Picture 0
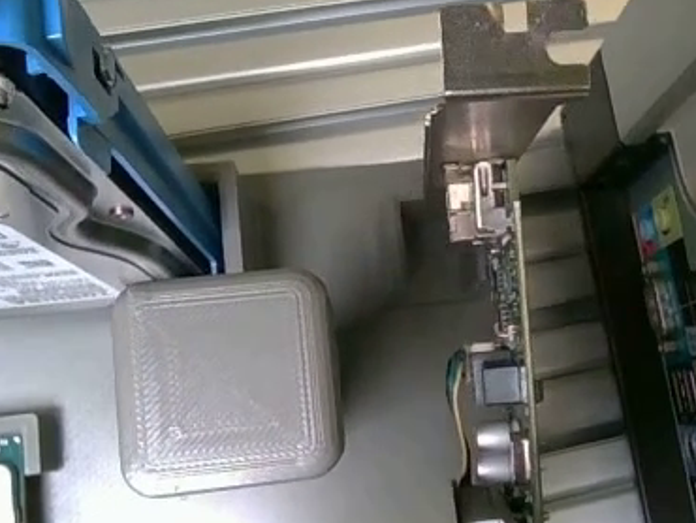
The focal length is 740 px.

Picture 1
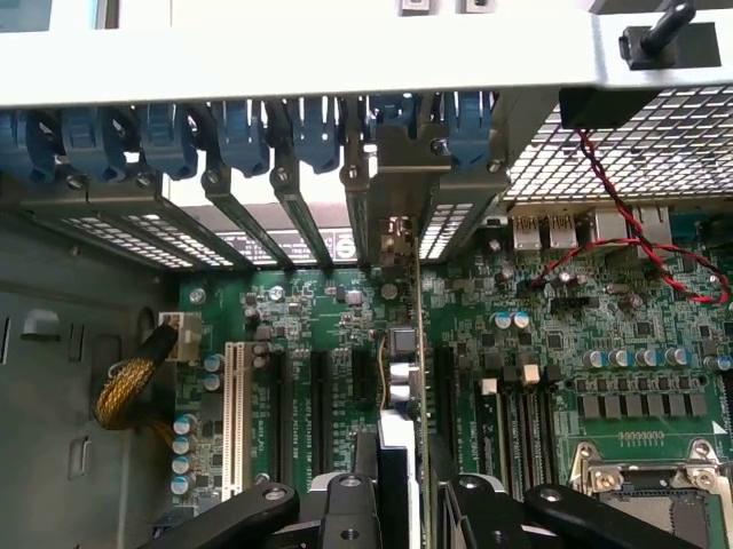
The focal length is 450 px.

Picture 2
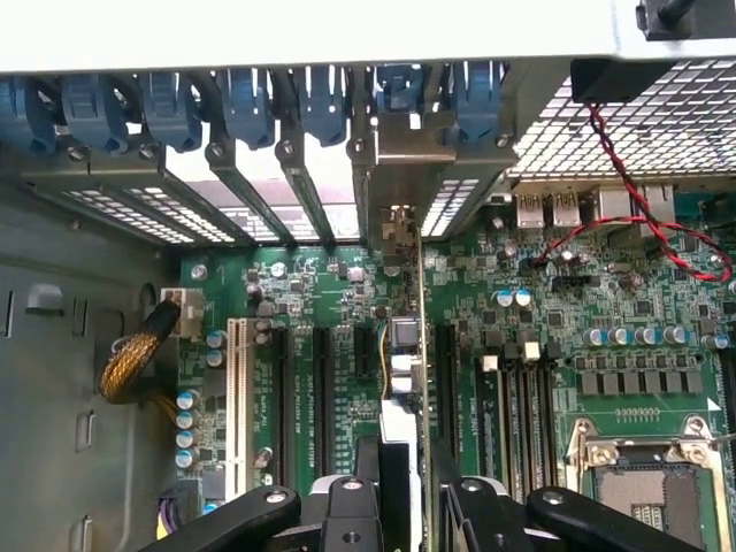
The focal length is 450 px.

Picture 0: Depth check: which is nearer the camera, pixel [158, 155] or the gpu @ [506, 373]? the gpu @ [506, 373]
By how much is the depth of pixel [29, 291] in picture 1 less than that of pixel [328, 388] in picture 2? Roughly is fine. 82 mm
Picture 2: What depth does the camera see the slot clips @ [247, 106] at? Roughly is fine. about 116 mm
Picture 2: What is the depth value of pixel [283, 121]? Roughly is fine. about 127 mm
